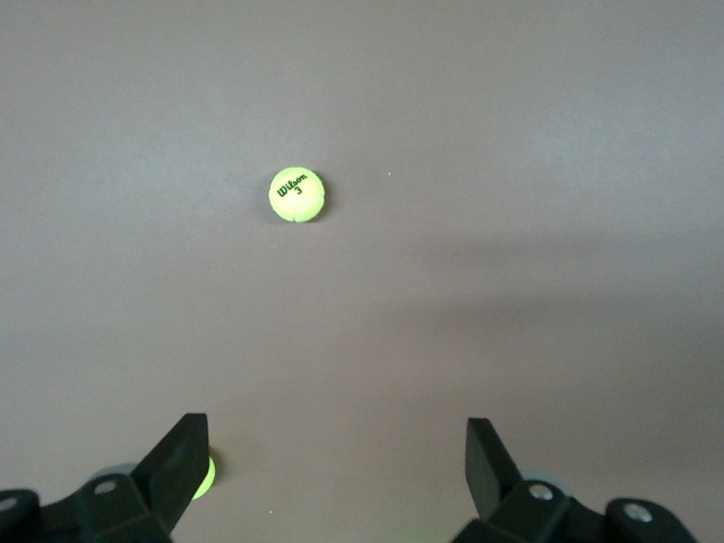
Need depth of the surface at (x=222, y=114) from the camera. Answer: Approximately 56.8 cm.
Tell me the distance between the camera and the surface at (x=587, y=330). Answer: Roughly 62.4 cm from the viewpoint.
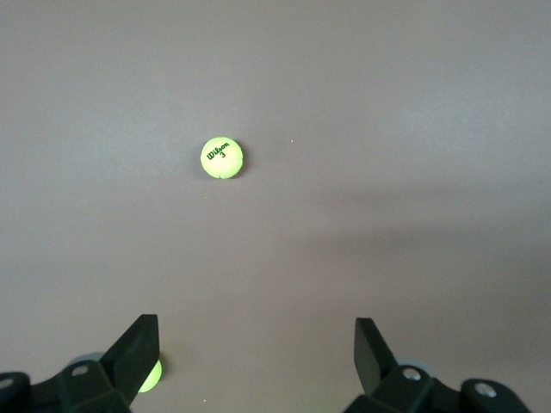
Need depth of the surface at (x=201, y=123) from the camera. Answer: Approximately 58.1 cm.
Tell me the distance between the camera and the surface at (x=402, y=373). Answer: Roughly 10.5 cm from the viewpoint.
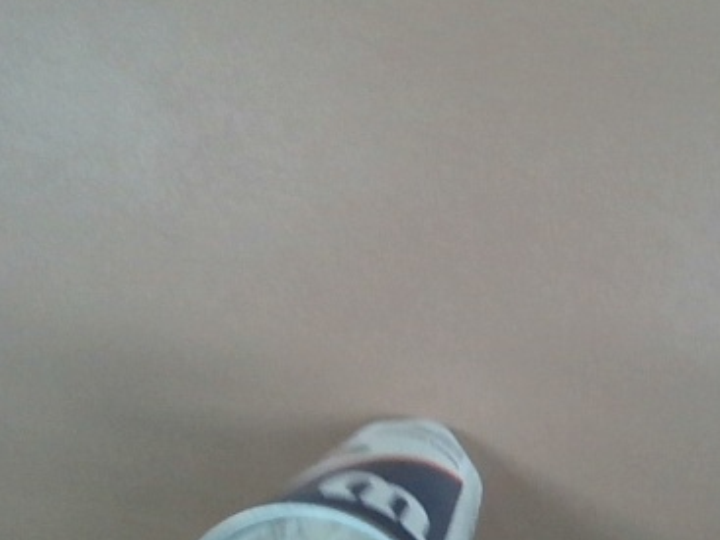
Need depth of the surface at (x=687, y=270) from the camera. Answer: Approximately 36.8 cm.
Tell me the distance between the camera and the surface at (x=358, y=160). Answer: Roughly 40.7 cm from the viewpoint.
